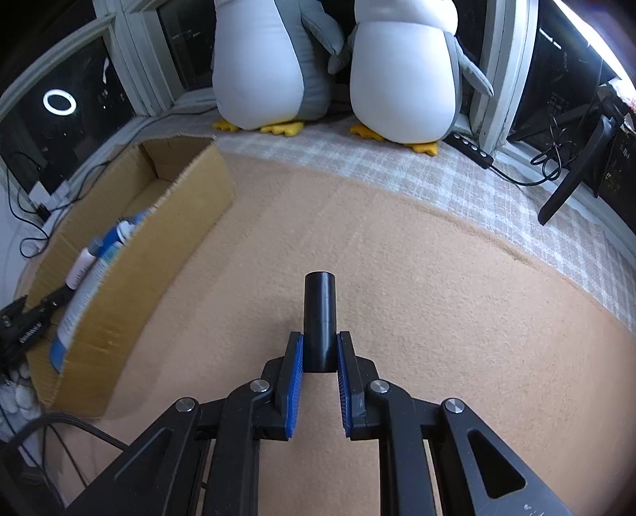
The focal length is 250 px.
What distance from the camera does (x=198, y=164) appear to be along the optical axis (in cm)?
15.2

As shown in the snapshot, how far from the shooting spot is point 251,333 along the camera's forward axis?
156mm

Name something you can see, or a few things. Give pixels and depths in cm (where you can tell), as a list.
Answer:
- cardboard box [159,234]: 14.5 cm
- black stand [572,175]
- black cylinder [320,302]: 12.3 cm
- checked cloth [477,187]: 20.7 cm

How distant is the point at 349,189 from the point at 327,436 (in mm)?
195

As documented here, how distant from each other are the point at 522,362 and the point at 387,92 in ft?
0.85

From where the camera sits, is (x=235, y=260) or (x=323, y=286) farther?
(x=235, y=260)

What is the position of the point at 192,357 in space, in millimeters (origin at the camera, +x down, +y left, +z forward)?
(57, 89, 150)

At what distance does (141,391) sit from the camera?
5.44 inches

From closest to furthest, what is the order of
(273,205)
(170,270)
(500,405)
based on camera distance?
(500,405)
(170,270)
(273,205)

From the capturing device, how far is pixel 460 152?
23.7cm

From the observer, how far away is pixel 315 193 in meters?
0.21

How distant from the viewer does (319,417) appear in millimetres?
128

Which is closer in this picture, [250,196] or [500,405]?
[500,405]

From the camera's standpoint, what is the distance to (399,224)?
18.7cm

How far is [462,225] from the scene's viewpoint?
18.2 cm

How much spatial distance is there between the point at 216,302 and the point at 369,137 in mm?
242

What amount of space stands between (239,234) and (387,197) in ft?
0.43

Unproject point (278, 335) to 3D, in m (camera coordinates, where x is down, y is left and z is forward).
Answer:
(0.038, 0.026, 0.154)
